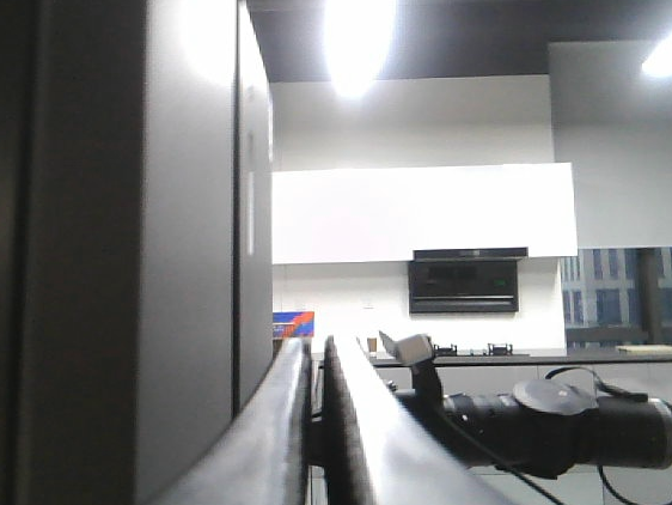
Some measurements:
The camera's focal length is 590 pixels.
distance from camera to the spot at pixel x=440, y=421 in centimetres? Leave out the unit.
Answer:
48.8
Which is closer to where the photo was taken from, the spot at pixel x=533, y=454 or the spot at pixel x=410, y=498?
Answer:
spot at pixel x=410, y=498
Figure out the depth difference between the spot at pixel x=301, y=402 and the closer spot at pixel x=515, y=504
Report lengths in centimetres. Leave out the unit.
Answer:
2.4
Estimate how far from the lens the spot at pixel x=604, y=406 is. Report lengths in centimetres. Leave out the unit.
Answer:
50.3
